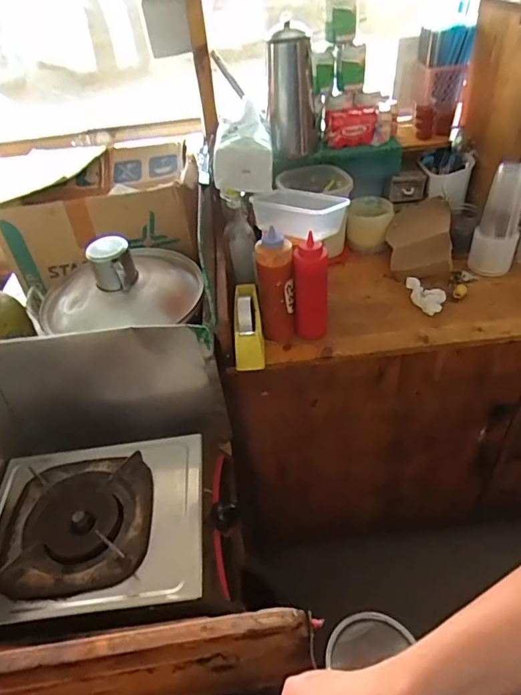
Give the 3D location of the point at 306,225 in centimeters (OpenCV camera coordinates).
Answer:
(8.7, -23.1, 91.8)

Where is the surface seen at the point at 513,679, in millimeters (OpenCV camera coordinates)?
(176, 230, 337)

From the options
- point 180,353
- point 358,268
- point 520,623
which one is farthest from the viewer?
point 358,268

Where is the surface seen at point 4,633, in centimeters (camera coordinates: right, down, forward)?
(-33.3, 37.2, 63.1)

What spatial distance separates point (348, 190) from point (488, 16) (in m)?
0.446

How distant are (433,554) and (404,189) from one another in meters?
0.932

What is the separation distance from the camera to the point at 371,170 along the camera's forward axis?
1.209 m

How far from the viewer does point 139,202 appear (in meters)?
1.022

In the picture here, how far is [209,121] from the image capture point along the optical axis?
119.5 centimetres

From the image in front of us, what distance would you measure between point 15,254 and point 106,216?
0.222m

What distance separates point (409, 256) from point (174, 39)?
733 millimetres

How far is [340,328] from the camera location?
3.318 ft

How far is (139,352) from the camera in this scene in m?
0.814

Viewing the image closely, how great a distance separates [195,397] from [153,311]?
7.56 inches

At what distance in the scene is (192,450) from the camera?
84.3 cm

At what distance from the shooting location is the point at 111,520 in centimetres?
74.9

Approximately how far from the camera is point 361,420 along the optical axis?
3.548ft

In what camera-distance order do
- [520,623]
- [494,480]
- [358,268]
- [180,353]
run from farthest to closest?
[494,480], [358,268], [180,353], [520,623]

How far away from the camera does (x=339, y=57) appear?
3.789ft

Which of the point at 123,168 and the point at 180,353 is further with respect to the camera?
the point at 123,168

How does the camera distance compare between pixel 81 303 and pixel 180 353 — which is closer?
pixel 180 353

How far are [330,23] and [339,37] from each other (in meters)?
0.039

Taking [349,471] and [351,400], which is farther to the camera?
[349,471]
